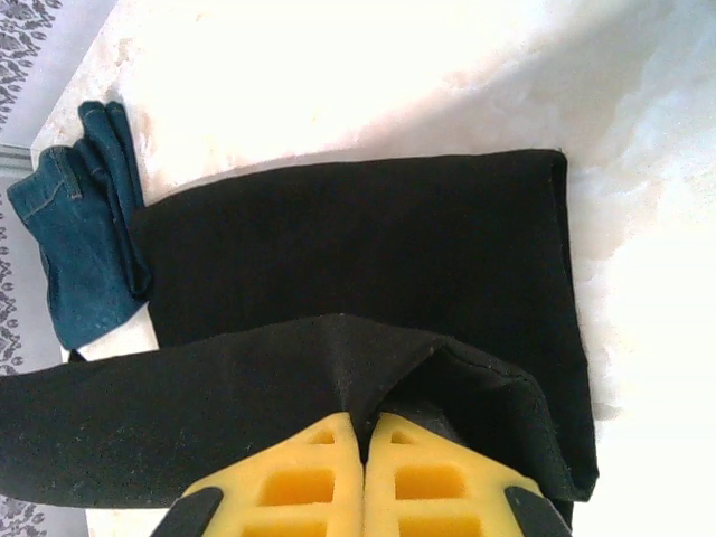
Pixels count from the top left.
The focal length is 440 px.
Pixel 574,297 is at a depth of 196 millimeters.
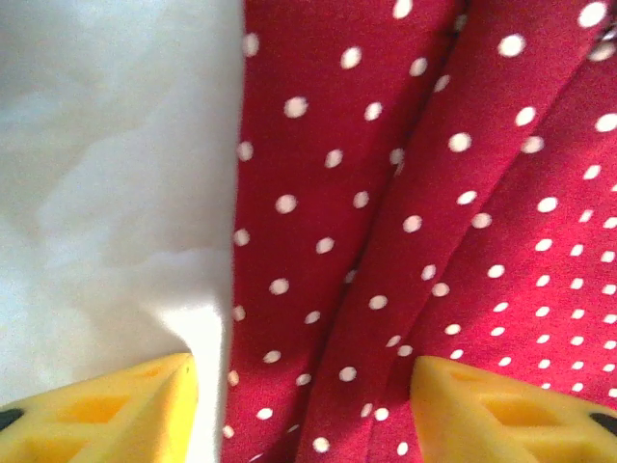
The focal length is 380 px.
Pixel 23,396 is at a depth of 82 millimeters.
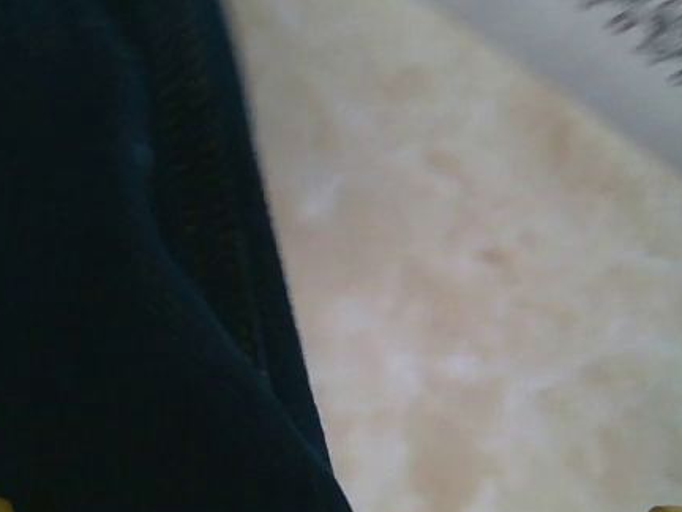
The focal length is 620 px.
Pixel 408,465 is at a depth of 227 millimeters.
